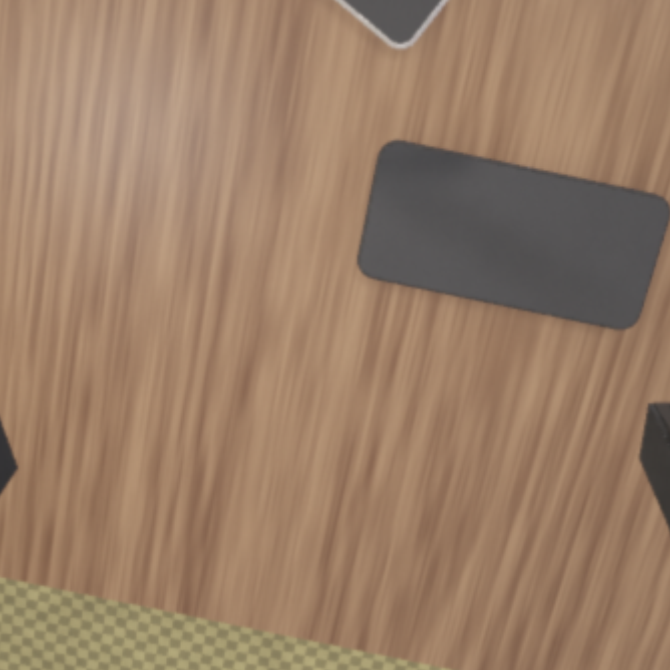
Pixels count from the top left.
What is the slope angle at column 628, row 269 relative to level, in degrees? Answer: 0
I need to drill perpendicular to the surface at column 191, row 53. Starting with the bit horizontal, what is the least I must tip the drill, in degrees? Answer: 90
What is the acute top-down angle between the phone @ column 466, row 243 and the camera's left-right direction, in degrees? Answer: 10
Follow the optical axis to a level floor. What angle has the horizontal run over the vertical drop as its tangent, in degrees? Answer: 19
